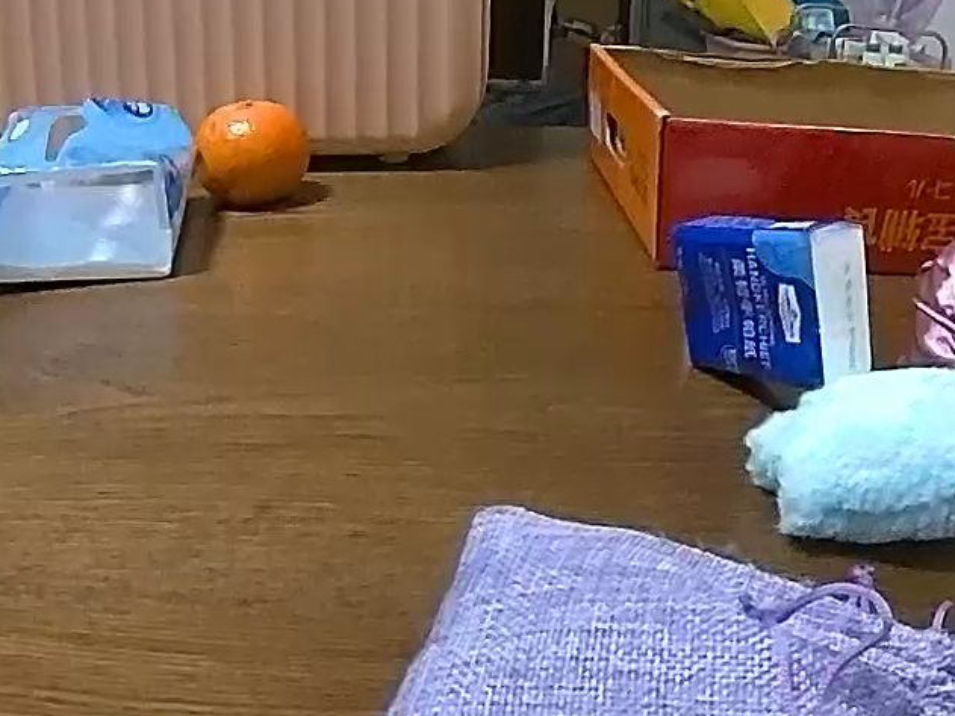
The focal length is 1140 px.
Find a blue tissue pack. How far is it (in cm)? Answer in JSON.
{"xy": [775, 300], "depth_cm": 36.4}
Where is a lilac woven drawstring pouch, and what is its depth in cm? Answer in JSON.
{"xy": [607, 691], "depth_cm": 20.7}
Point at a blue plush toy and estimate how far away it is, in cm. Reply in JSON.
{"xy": [910, 451], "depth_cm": 29.8}
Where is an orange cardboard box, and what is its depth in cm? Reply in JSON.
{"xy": [901, 150], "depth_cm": 49.0}
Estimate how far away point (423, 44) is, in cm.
61.9
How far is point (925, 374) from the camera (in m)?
0.33
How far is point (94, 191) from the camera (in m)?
0.46
